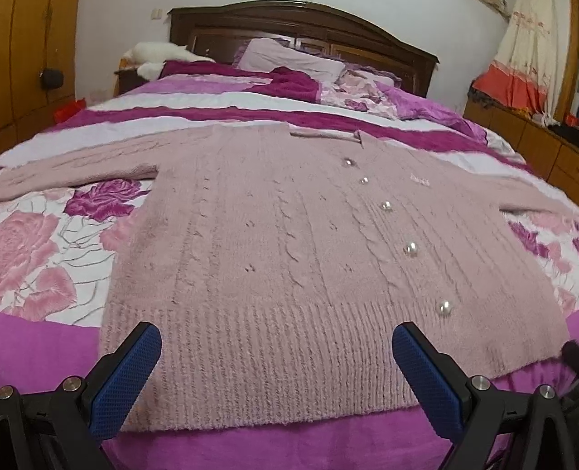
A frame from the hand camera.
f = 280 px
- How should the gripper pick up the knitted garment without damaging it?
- Pinch the fabric gently, without pulling on the buttons
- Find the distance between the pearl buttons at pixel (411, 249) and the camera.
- approximately 8.8 inches
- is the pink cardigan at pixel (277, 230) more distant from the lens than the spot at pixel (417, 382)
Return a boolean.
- true
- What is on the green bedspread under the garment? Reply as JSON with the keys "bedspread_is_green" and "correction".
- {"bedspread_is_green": false, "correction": "The bedspread is purple, pink and white, and a light pink knitted garment lies on it."}
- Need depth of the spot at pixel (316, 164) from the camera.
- approximately 13.9 inches
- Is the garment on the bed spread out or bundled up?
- Spread out flat
